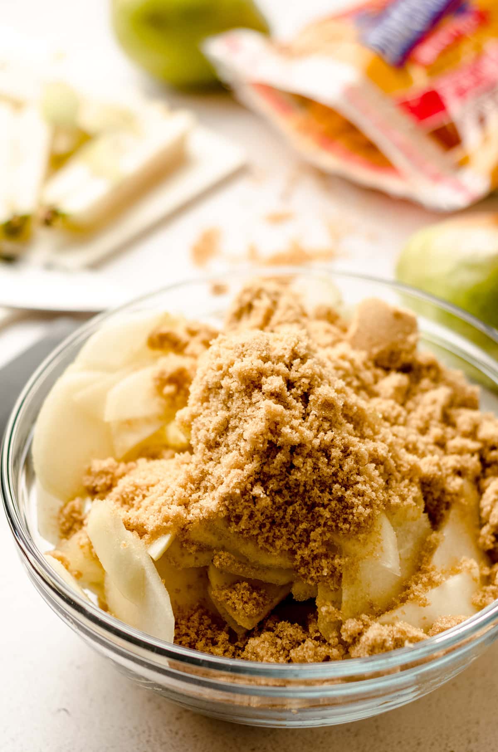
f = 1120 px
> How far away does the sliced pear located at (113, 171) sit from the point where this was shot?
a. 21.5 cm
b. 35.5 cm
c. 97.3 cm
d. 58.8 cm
d. 58.8 cm
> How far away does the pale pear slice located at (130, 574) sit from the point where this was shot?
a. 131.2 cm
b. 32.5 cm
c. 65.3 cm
b. 32.5 cm
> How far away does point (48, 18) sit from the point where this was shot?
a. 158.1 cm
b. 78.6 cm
b. 78.6 cm
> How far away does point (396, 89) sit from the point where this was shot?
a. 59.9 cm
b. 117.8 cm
a. 59.9 cm
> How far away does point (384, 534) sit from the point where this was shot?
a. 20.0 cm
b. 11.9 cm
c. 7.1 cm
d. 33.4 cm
d. 33.4 cm
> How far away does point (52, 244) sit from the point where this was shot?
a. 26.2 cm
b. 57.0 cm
b. 57.0 cm
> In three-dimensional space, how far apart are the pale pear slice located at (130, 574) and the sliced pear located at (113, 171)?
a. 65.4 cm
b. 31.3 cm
b. 31.3 cm
